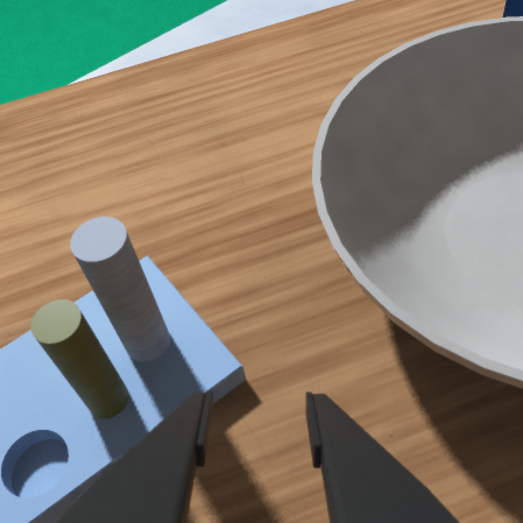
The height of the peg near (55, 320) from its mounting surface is 0.051 metres.
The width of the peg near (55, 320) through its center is 0.014 metres.
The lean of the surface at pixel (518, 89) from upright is 43°.
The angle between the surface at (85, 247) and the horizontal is 0°.
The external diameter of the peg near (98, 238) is 0.016 metres.
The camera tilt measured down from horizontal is 53°.
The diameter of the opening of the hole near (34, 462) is 0.022 metres.
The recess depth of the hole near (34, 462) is 0.009 metres.
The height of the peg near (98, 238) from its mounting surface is 0.060 metres.
